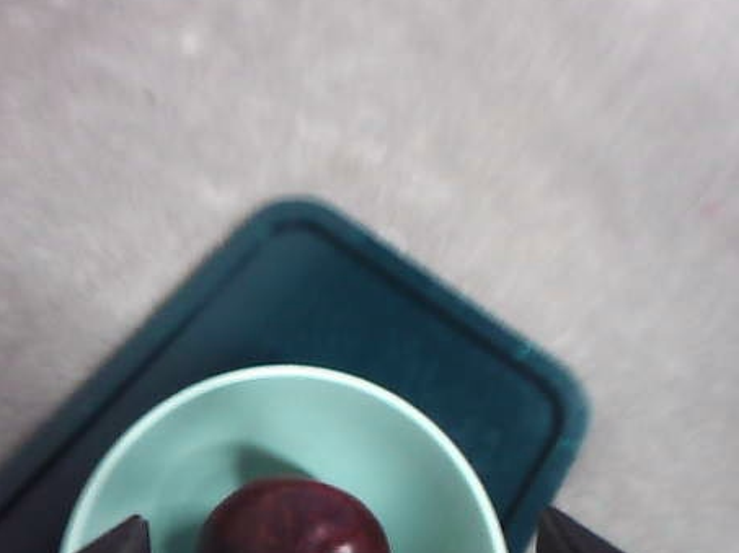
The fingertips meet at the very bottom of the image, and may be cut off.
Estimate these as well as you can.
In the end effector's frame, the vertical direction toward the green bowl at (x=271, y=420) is down.
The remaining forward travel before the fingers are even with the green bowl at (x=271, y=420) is 4.6 inches.
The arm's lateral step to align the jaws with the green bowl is 1.0 inches left.
